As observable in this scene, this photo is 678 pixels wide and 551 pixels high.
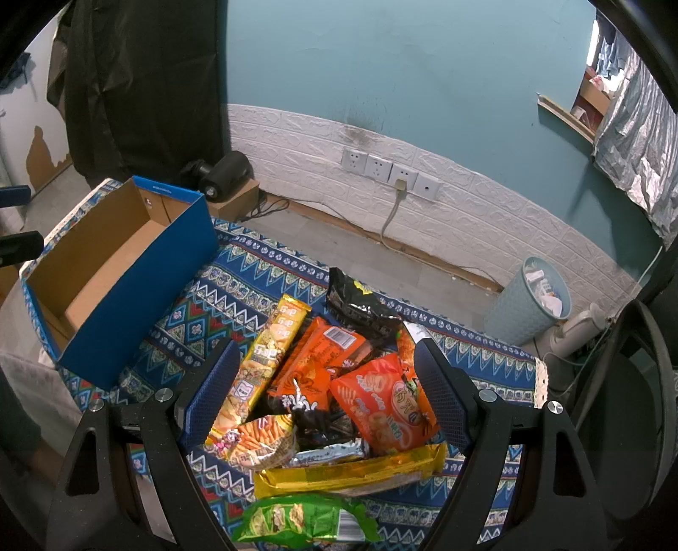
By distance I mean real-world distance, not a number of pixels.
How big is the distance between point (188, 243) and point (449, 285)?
88.3 cm

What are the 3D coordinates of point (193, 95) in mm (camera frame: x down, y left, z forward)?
(-606, 458, 646)

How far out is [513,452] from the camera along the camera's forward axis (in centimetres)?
24.5

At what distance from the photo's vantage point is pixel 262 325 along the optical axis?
35.5 centimetres

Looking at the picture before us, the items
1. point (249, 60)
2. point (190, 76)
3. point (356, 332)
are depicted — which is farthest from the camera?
point (249, 60)

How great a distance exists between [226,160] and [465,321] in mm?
1089

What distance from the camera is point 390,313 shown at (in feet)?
0.968

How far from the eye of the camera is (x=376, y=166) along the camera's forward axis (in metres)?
0.800

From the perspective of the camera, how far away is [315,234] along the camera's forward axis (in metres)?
1.008

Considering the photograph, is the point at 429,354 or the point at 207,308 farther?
the point at 207,308

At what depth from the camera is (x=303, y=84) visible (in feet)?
2.218

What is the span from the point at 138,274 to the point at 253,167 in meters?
0.877

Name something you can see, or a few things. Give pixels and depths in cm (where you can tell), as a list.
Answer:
- black pack (356, 300): 31.3 cm
- green pack (305, 521)
- empty blue cardboard box (139, 280): 26.8 cm
- pale blue wastebasket (534, 296): 56.8 cm
- long yellow bar pack (263, 360): 29.9 cm

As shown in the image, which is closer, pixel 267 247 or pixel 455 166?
pixel 267 247

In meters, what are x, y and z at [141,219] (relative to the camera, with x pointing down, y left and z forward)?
(-0.116, 0.396, 0.442)

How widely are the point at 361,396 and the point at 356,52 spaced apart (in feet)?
2.662

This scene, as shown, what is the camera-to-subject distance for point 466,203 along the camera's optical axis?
2.438 feet

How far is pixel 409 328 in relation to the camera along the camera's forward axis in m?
0.305
